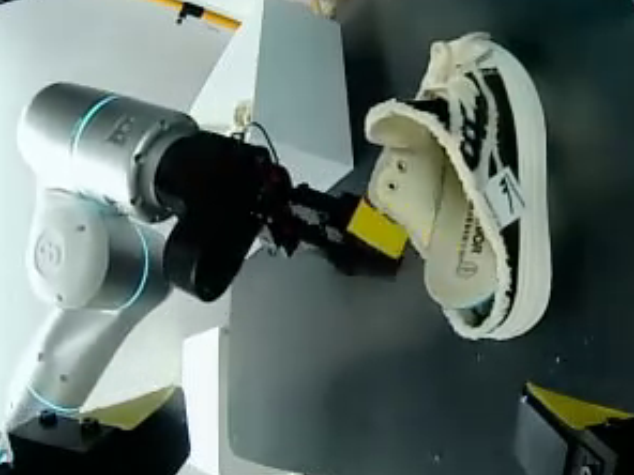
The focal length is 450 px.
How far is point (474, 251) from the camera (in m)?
0.32
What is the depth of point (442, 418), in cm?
36.4
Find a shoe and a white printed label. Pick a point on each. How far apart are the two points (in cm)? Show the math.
Shoe: at (455, 219), depth: about 32.7 cm
White printed label: at (504, 189), depth: about 29.5 cm
Difference across the image: about 3.4 cm
Depth difference = 32.7 - 29.5 = 3.2 cm
Distance = sqrt(difference across the image^2 + depth difference^2) = sqrt(3.4^2 + 3.2^2) = 4.7 cm
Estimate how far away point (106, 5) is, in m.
1.63
